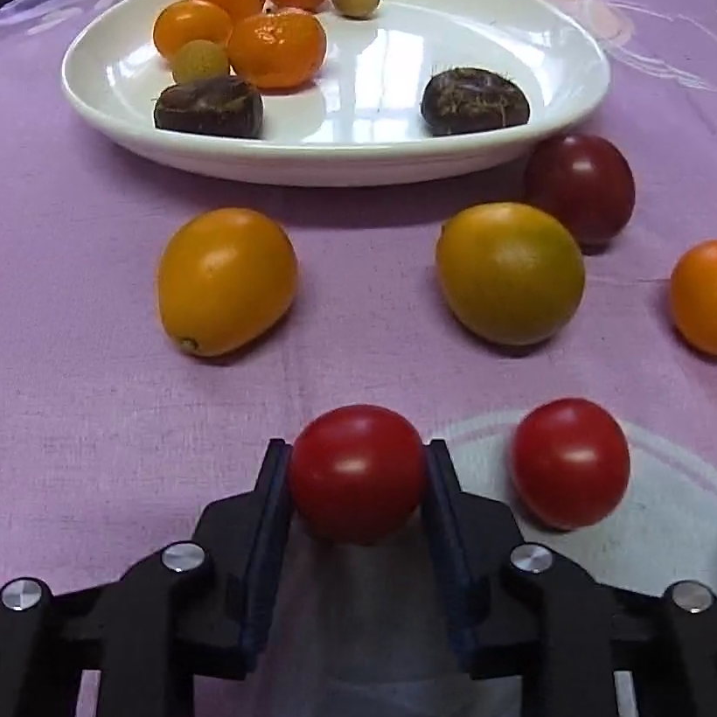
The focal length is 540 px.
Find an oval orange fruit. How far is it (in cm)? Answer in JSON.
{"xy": [228, 281], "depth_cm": 12.8}
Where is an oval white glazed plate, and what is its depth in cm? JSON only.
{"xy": [451, 39], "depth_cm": 26.6}
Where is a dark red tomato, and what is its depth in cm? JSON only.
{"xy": [580, 188], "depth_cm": 15.7}
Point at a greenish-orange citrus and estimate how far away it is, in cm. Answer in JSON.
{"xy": [510, 273], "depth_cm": 12.9}
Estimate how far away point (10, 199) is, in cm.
18.4
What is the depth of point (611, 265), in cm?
17.2
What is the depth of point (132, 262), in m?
0.165
